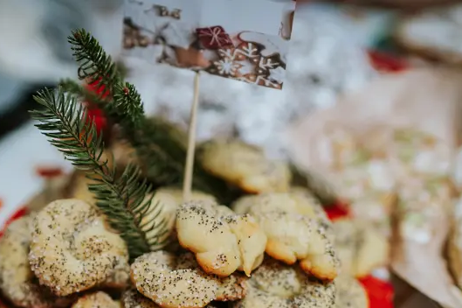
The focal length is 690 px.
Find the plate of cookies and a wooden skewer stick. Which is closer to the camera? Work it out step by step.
Plate of cookies: at (187, 299), depth ≈ 35.2 cm
Wooden skewer stick: at (191, 143), depth ≈ 40.8 cm
Comparison: 35.2 < 40.8
Answer: plate of cookies
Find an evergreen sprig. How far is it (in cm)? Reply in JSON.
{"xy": [133, 119], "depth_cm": 39.8}
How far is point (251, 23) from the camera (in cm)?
36.5
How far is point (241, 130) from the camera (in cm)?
56.2
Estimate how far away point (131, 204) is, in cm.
38.1
